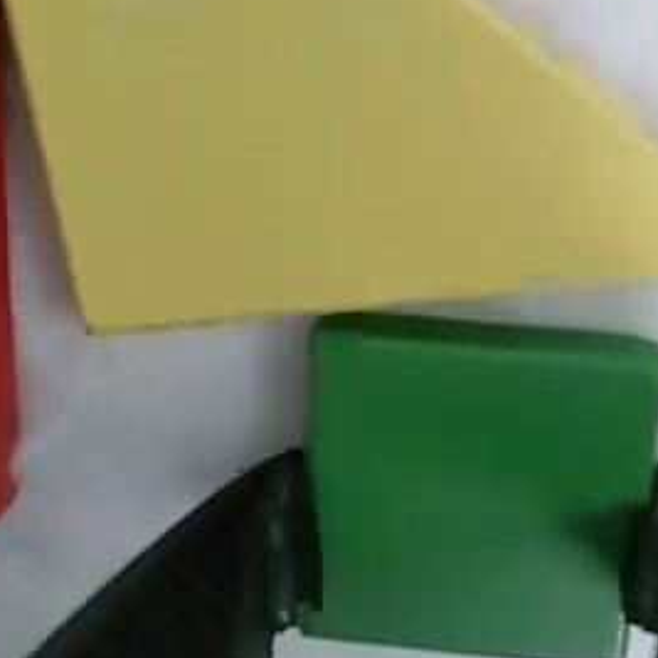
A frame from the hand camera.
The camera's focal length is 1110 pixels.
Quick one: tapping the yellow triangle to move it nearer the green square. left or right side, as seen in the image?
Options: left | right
left
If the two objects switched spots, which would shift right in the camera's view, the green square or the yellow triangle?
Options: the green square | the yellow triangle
the yellow triangle
